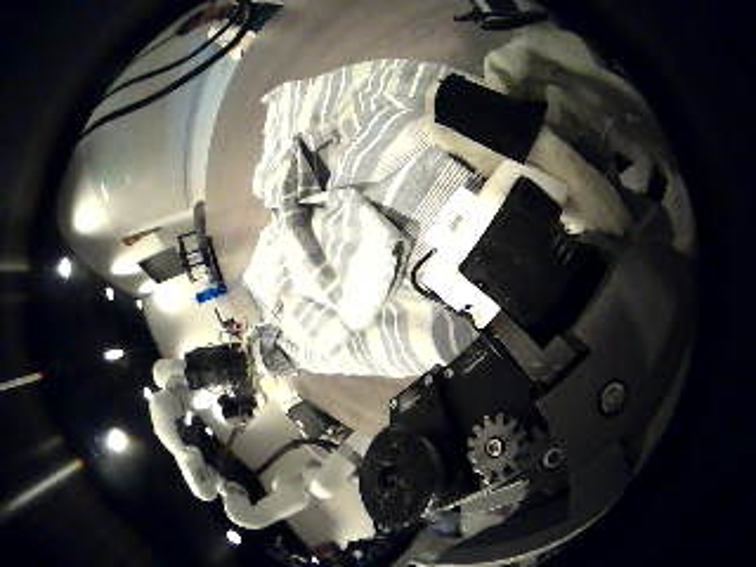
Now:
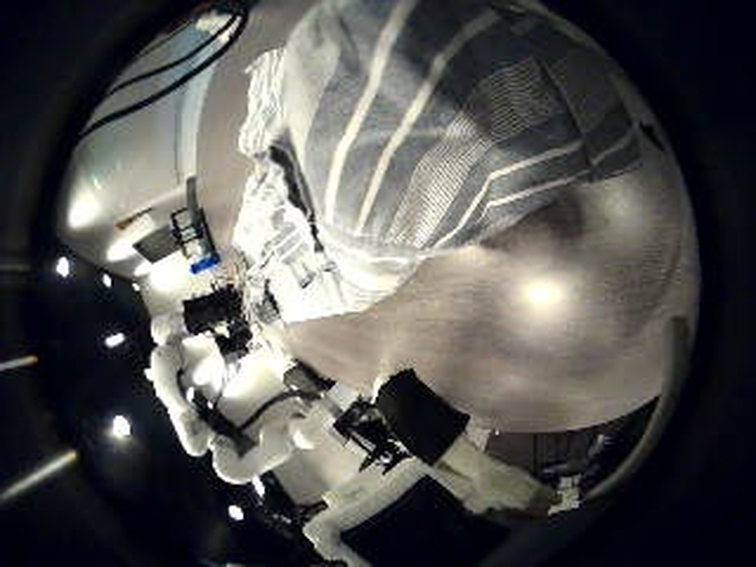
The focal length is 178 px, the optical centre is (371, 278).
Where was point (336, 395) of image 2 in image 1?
[355, 443]
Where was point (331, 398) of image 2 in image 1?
[350, 445]
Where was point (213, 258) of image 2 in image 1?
[220, 289]
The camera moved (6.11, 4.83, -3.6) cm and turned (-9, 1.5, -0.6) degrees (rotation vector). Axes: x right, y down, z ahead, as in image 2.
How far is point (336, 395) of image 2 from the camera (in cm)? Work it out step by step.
Same point in image 1: (355, 443)
Lens distortion: too large to triangulate
Estimated depth ≈ 55.9 cm
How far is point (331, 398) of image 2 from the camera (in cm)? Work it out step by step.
Same point in image 1: (350, 445)
Lens distortion: too large to triangulate
Estimated depth ≈ 55.1 cm
